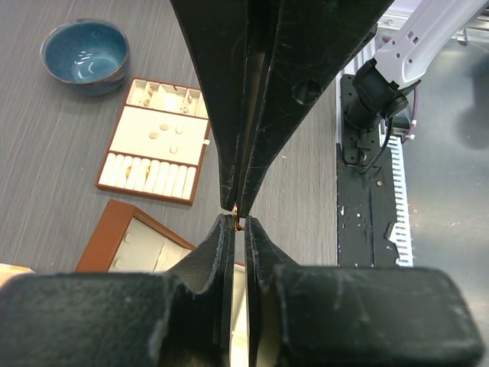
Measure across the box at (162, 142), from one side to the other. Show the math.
Actual span ~ 15.6 cm
Edges: (114, 130), (203, 153)
Apparent span = sqrt((203 - 114)**2 + (153 - 130)**2) = 92 px
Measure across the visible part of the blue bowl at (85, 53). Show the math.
Actual span ~ 13.7 cm
Edges: (85, 19), (85, 95)
Apparent span = 95 - 19 = 76 px
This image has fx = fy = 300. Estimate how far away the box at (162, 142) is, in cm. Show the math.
Distance from the camera = focal length * actual span / apparent span = 300 * 15.6 / 92 = 50.9 cm
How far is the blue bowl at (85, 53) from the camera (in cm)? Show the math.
Distance from the camera = focal length * actual span / apparent span = 300 * 13.7 / 76 = 54.1 cm
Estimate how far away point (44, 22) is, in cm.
59.1
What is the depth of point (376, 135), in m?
0.56
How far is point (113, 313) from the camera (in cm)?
3.1
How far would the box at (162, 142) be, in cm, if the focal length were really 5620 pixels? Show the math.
Distance from the camera = focal length * actual span / apparent span = 5620 * 15.6 / 92 = 953.0 cm
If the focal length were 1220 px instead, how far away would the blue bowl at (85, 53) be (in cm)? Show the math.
Distance from the camera = focal length * actual span / apparent span = 1220 * 13.7 / 76 = 219.9 cm
